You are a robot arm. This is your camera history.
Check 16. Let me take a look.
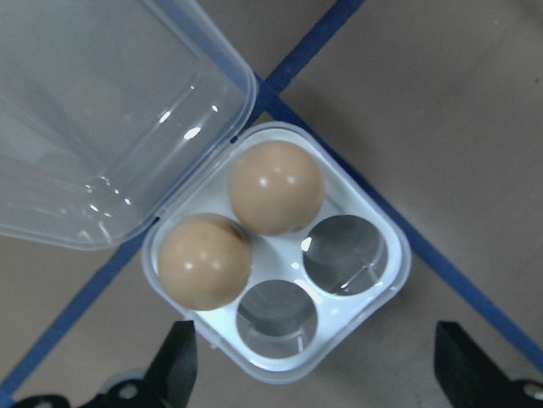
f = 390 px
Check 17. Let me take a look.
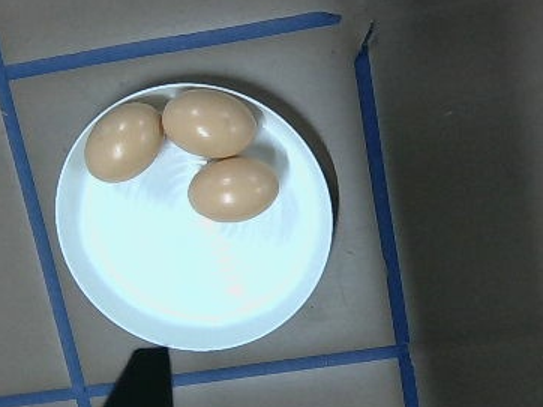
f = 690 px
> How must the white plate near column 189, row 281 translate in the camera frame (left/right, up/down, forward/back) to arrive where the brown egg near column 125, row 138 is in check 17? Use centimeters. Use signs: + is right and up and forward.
-3.0, 9.8, -5.2
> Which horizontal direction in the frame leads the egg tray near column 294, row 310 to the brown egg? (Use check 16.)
left
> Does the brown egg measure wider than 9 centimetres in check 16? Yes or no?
no
